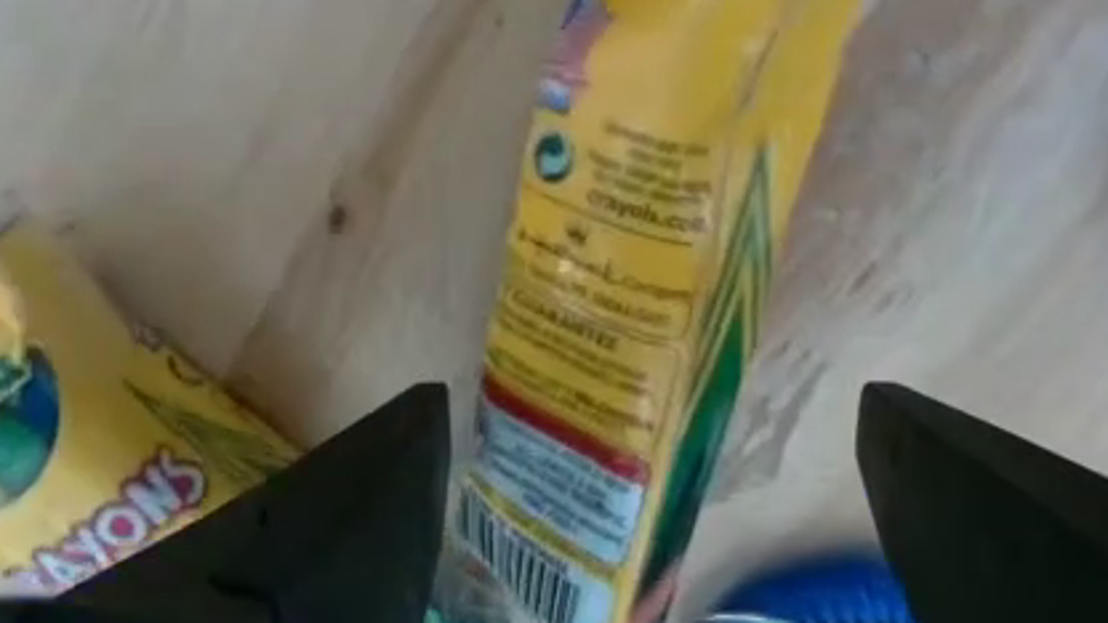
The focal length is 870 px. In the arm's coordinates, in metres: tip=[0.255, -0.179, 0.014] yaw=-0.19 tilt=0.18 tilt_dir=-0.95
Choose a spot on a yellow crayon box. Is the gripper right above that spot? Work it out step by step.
Yellow crayon box: at (645, 280)
Spot straight below the gripper: (651, 411)
Offset right in the picture ≈ -0.003 m
Offset up in the picture ≈ 0.023 m
Picture right, in the arm's axes = (cos(yaw), sin(yaw)) = (cos(-0.19), sin(-0.19)) = (0.982, -0.189)
Picture up, in the arm's axes = (-sin(yaw), cos(yaw)) = (0.189, 0.982)
Move = offset right · picture right + offset up · picture up = -0.003 · (0.982, -0.189) + 0.023 · (0.189, 0.982) = (0.001, 0.023) m
Target = tip + move = (0.255, -0.179) + (0.001, 0.023) = (0.256, -0.156) m
Length of the move = √(0.001² + 0.023²) = 0.023 m
Lined up (within 0.02 m)? 0.023 ≥ 0.02, so no
